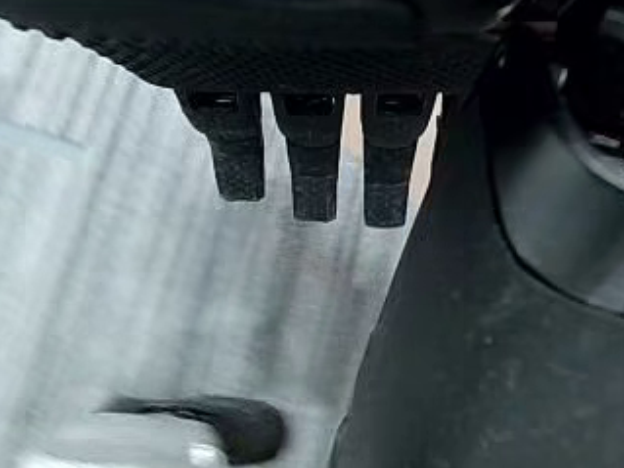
* **the spot at pixel (400,376) depth (from camera):** 7 centimetres
* **the spot at pixel (595,183) depth (from camera):** 5 centimetres
* **the spot at pixel (26,433) depth (from camera):** 59 centimetres
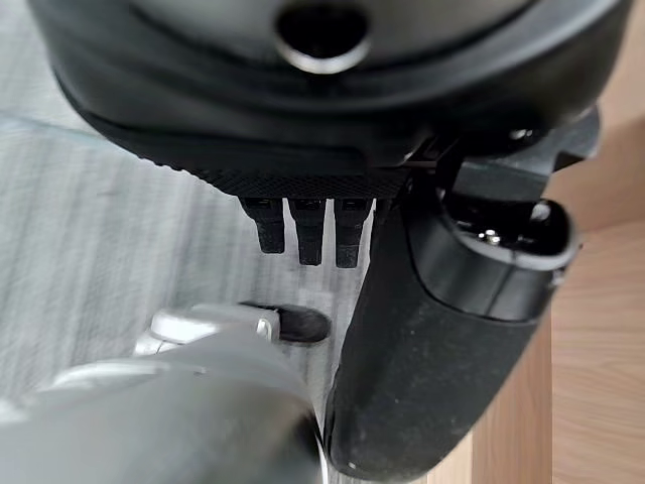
* **the spot at pixel (251,242) depth (from camera):** 59 centimetres
* **the spot at pixel (400,338) depth (from camera):** 6 centimetres
* **the spot at pixel (189,369) depth (from camera):** 15 centimetres
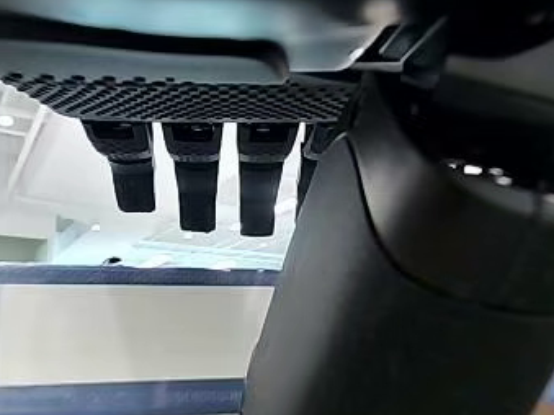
* **the spot at pixel (174,90) depth (from camera):** 8 centimetres
* **the spot at pixel (152,120) depth (from camera):** 10 centimetres
* **the spot at pixel (61,291) depth (from camera):** 12 centimetres
